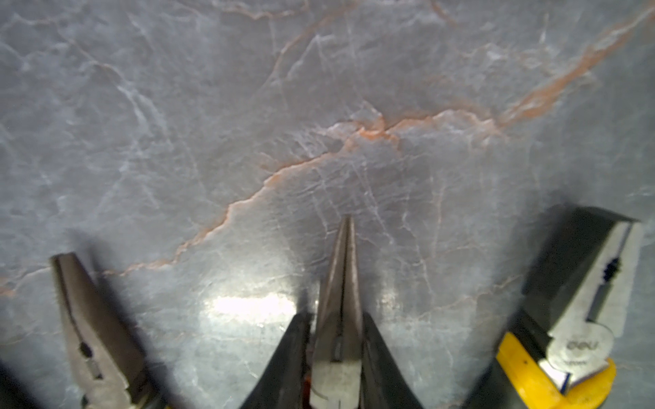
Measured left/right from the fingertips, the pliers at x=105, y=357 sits 9.0 cm to the left.
